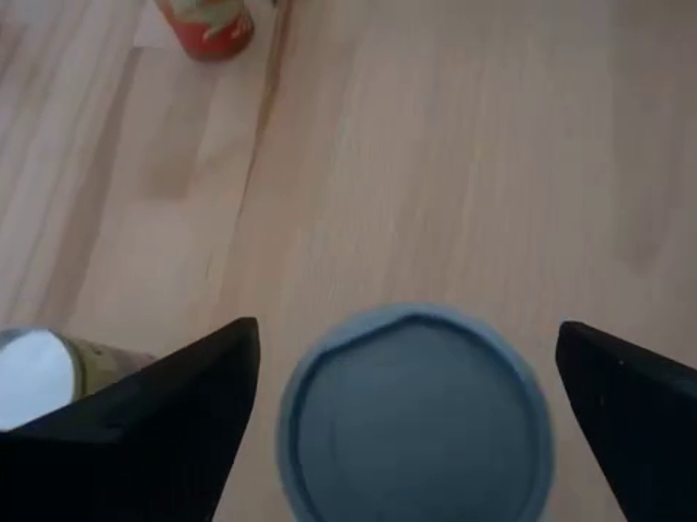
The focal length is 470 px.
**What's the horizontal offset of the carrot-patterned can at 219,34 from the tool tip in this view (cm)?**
Left 15 cm.

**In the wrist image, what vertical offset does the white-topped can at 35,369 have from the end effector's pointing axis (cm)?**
Down 8 cm.

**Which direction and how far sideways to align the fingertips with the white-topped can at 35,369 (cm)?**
Left 19 cm.

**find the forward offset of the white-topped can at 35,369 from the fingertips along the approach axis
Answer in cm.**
11 cm.

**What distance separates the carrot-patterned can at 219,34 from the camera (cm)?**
40 cm.

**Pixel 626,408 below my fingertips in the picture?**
Yes.

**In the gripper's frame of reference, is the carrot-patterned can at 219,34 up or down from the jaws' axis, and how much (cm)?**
Up 11 cm.

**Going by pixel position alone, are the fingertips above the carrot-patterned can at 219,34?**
No.

